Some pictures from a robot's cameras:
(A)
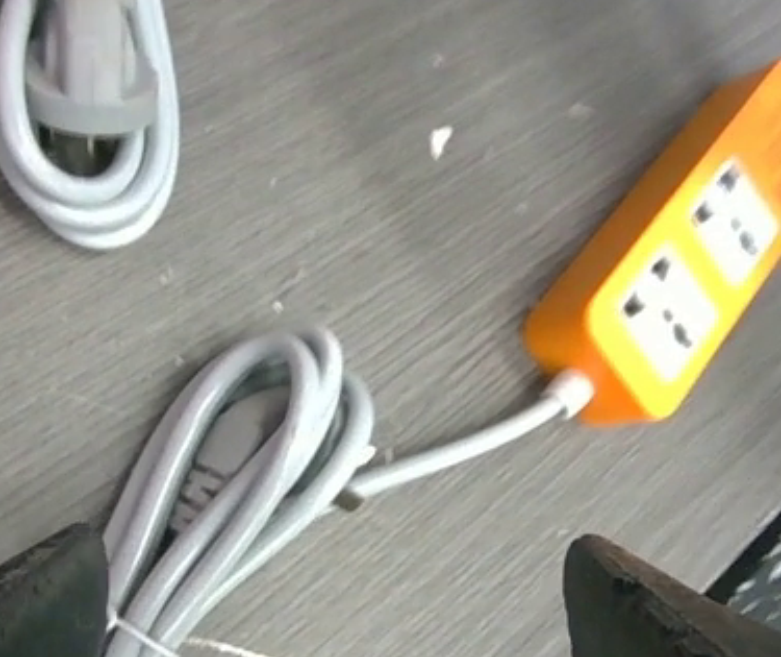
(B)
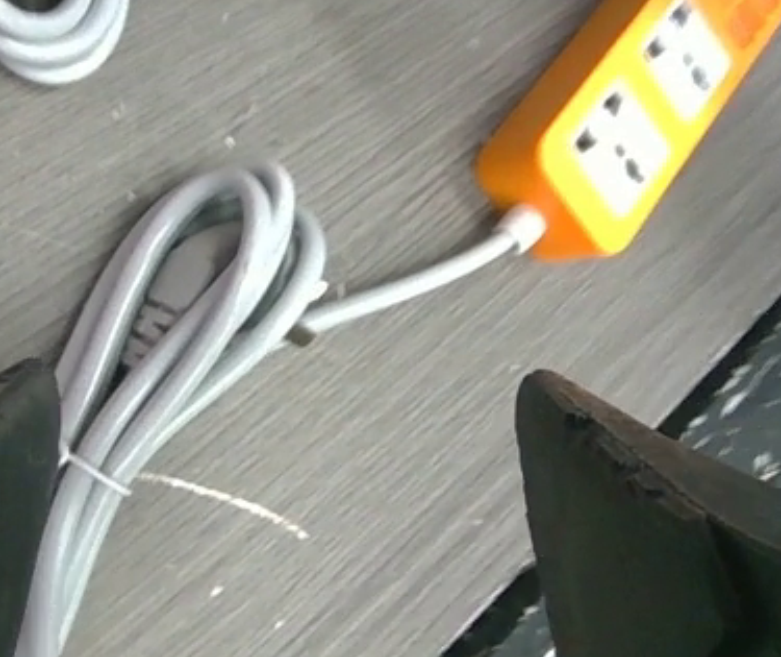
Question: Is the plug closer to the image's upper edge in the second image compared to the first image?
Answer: yes

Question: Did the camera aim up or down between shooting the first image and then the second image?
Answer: down

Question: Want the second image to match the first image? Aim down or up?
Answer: up

